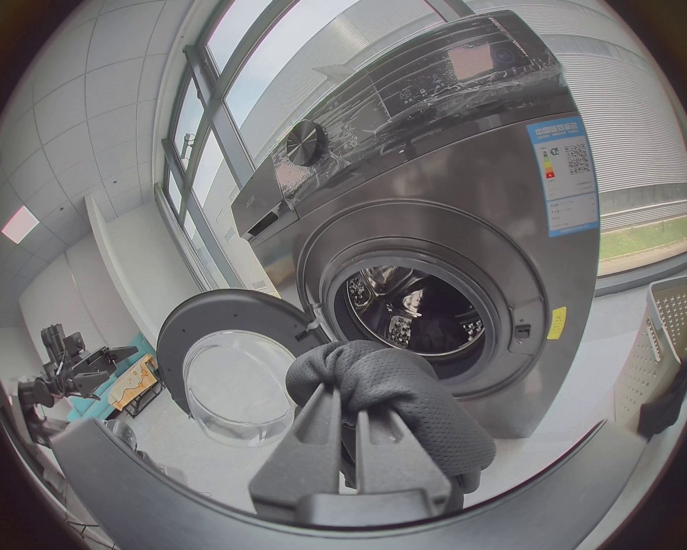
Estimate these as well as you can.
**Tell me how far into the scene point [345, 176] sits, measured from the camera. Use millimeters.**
approximately 212 millimeters

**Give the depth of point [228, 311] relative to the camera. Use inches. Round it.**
approximately 14 inches

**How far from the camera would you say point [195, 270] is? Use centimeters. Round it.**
approximately 283 centimeters

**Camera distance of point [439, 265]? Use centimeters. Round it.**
approximately 22 centimeters

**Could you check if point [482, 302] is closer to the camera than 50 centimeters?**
yes

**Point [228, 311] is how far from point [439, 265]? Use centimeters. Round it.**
approximately 39 centimeters

